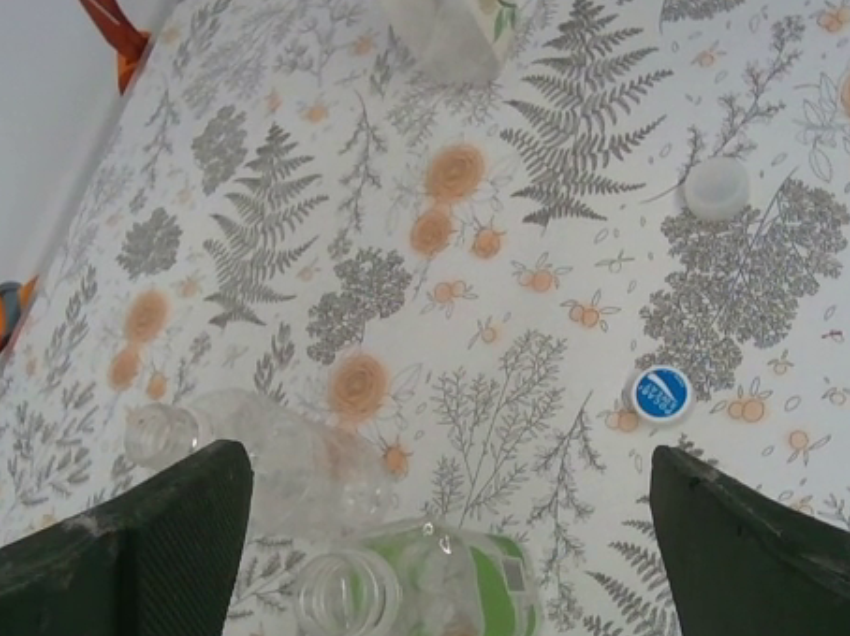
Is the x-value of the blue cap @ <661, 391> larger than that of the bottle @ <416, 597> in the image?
yes
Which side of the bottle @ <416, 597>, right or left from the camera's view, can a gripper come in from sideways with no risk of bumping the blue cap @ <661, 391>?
left
